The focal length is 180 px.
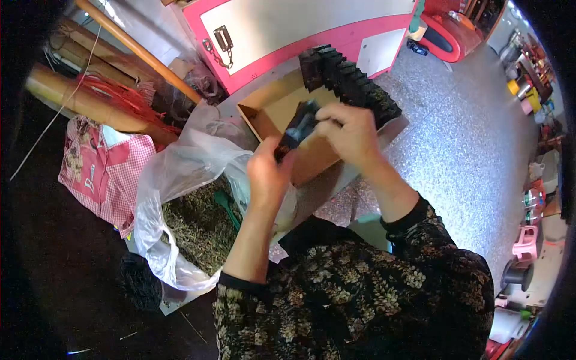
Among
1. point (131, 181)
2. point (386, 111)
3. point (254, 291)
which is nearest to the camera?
point (254, 291)

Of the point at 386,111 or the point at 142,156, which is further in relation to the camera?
the point at 142,156

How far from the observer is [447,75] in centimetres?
126.8

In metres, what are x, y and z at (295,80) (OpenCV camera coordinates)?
(0.007, -0.289, 0.489)

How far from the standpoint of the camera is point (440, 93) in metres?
1.194

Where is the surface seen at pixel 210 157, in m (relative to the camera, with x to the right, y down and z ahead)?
(-0.184, -0.047, 0.380)

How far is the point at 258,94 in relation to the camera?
0.465m

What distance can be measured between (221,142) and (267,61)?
362 millimetres

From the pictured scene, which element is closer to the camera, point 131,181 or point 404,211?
point 404,211

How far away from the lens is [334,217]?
3.214ft

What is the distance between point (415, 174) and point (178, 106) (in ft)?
4.720

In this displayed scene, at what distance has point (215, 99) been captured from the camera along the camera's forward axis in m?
0.804

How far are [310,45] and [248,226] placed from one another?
665 mm

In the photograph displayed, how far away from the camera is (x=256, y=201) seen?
281 millimetres

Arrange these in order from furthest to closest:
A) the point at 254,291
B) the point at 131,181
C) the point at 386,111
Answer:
the point at 131,181 > the point at 386,111 > the point at 254,291

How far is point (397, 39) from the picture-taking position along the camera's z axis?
2.778 ft

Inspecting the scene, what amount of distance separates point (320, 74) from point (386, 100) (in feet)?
0.694

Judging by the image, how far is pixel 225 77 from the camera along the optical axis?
502 mm

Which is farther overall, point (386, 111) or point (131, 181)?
point (131, 181)

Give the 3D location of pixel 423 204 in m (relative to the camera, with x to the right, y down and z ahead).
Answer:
(0.242, 0.048, 0.276)

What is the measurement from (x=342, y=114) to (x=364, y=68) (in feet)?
3.316

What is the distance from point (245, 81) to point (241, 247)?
0.541m

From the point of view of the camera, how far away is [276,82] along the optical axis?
1.539 ft
